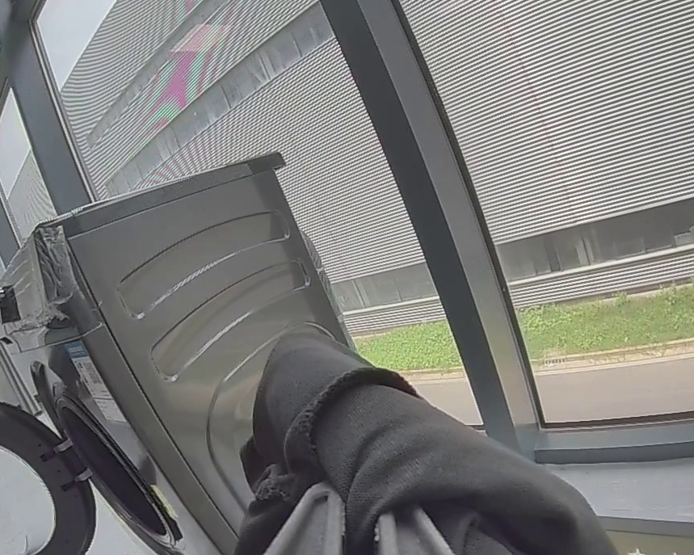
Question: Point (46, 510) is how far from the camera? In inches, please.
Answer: roughly 27 inches

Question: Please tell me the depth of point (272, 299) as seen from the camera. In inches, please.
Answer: roughly 24 inches

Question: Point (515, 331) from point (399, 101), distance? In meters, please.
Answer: roughly 0.53 meters

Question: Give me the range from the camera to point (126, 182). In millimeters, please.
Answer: roughly 1436 millimeters

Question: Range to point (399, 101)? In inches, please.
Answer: roughly 25 inches

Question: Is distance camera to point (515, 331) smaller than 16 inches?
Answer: no

